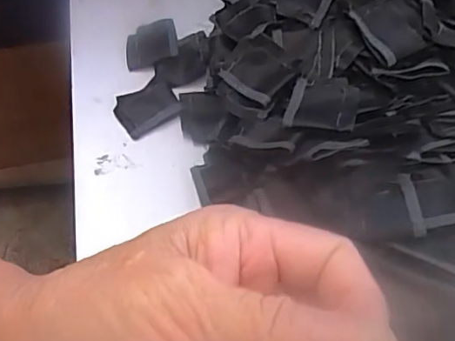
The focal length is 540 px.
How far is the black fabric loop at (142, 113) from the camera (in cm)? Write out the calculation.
Endpoints: (119, 124), (175, 92)
Real span: about 5.7 cm
Span in pixels = sqrt((175 - 119)^2 + (124 - 92)^2) = 64 px
Distance = focal length * real span / span in pixels = 540 * 5.7 / 64 = 48.1 cm
